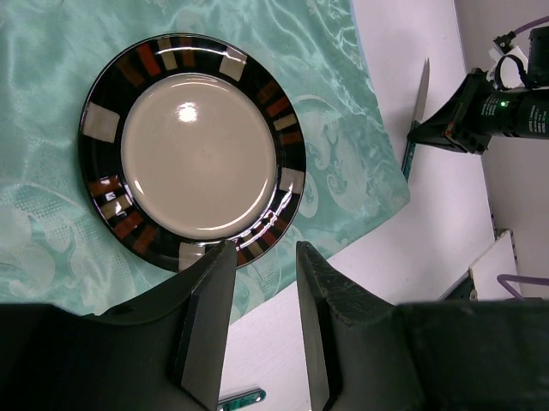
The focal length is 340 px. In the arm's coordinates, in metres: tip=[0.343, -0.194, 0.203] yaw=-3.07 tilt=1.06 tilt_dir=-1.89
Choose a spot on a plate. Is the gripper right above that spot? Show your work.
Plate: pixel (191, 145)
Where the gripper would land: (157, 237)
Offset right in the picture ≈ 0.031 m
Offset up in the picture ≈ 0.086 m
Picture right, in the arm's axes = (cos(yaw), sin(yaw)) = (cos(-3.07), sin(-3.07)) = (-0.997, -0.072)
Picture up, in the arm's axes = (-sin(yaw), cos(yaw)) = (0.072, -0.997)
Move = offset right · picture right + offset up · picture up = 0.031 · (-0.997, -0.072) + 0.086 · (0.072, -0.997) = (-0.025, -0.088) m
Goal = tip + move = (0.343, -0.194) + (-0.025, -0.088) = (0.318, -0.282) m
Distance to move = √((-0.025)² + (-0.088)²) = 0.091 m
Lined up (within 0.02 m)? 0.091 ≥ 0.02, so no
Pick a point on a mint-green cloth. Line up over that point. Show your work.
Mint-green cloth: pixel (62, 259)
Where the gripper would land: (157, 237)
Offset right in the picture ≈ -0.071 m
Offset up in the picture ≈ -0.015 m
Picture right, in the arm's axes = (cos(yaw), sin(yaw)) = (cos(-3.07), sin(-3.07)) = (-0.997, -0.072)
Picture up, in the arm's axes = (-sin(yaw), cos(yaw)) = (0.072, -0.997)
Move = offset right · picture right + offset up · picture up = -0.071 · (-0.997, -0.072) + (-0.015) · (0.072, -0.997) = (0.070, 0.020) m
Goal = tip + move = (0.343, -0.194) + (0.070, 0.020) = (0.413, -0.174) m
Distance to move = √(0.070² + 0.020²) = 0.073 m
Lined up before moving (within 0.02 m)? 0.073 ≥ 0.02, so no
